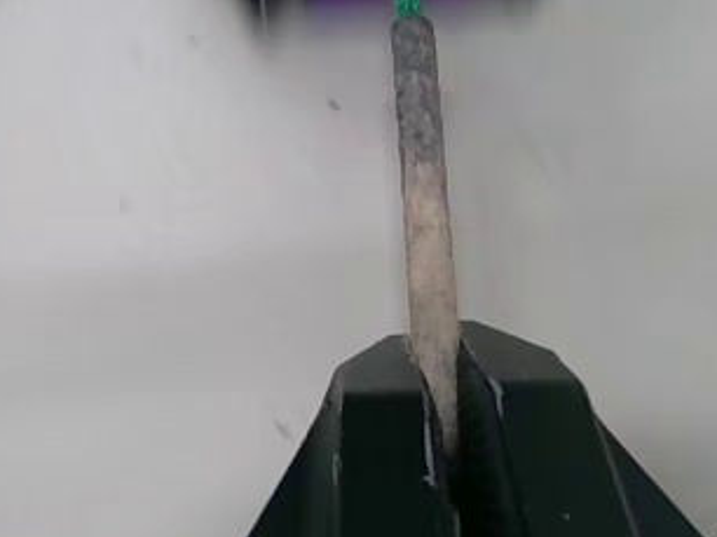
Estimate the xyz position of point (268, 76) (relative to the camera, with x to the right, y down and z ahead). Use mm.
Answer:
(-12, -24, 117)

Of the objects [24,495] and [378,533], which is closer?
[378,533]

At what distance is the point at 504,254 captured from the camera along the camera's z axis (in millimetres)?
107

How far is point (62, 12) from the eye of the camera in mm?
122

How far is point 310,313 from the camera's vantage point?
10.4cm

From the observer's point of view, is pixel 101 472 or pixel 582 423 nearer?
pixel 582 423

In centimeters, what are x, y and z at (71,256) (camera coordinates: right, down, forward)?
(-3.4, -0.1, 10.8)

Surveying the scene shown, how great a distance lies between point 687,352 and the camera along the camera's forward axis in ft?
0.339

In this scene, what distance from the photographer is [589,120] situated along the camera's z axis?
4.54 inches

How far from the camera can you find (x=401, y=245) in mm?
108

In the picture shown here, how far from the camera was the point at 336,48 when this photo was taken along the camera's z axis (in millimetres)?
119

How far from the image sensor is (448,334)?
3.80 inches

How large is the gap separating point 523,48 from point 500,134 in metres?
0.013

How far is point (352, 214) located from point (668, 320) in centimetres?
3.9

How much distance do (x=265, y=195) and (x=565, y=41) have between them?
4.4 centimetres

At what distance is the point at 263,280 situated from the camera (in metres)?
0.106

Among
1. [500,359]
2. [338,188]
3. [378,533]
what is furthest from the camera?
[338,188]

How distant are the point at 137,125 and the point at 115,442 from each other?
1.58 inches

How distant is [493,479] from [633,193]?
0.052 m

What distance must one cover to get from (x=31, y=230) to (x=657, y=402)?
2.95 inches

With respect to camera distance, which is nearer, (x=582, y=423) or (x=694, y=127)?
(x=582, y=423)

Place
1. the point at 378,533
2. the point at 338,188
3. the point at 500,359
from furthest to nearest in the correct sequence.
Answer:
the point at 338,188 > the point at 500,359 > the point at 378,533

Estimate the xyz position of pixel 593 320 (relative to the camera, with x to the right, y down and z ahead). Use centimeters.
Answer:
(2.7, 0.6, 10.4)
